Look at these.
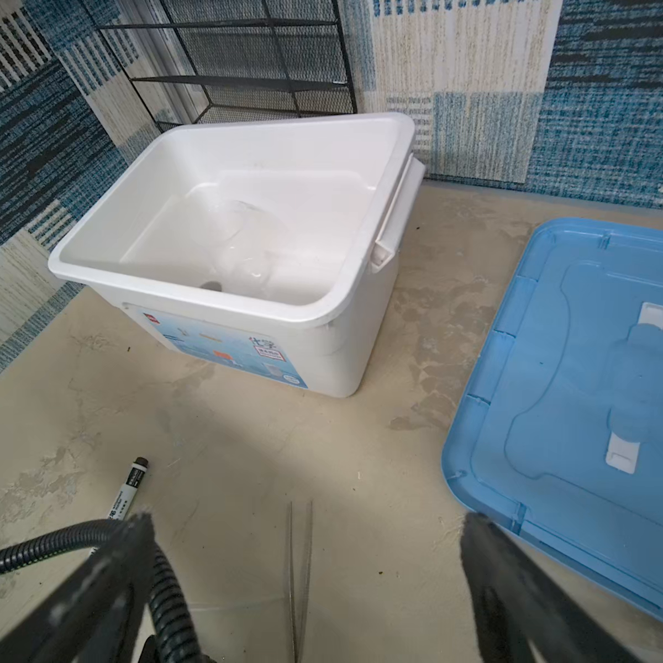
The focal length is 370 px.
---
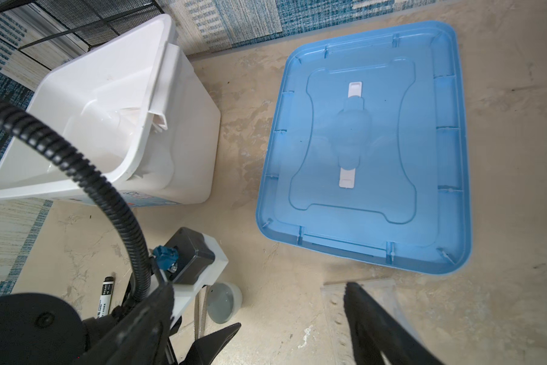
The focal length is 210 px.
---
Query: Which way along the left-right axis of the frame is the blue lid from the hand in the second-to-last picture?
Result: right
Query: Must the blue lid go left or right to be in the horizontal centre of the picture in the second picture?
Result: left
